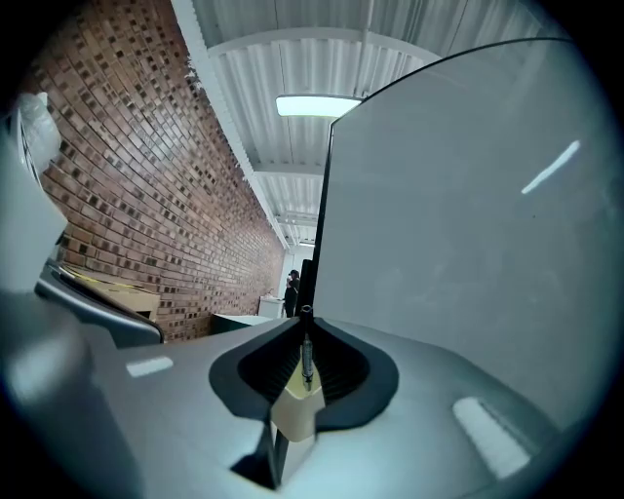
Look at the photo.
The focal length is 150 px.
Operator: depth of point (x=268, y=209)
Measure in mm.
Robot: About 2921 mm from the camera.
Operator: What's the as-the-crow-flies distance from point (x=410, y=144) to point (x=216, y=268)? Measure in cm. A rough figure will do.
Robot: approx 192 cm
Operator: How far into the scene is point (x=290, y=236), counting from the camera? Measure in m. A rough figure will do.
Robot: Around 4.20 m.
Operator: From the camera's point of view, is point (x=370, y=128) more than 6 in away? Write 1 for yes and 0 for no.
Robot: 1
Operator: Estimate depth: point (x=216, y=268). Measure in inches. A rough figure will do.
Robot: Roughly 61 in from the viewpoint.
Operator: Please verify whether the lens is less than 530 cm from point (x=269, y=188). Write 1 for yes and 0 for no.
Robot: 1
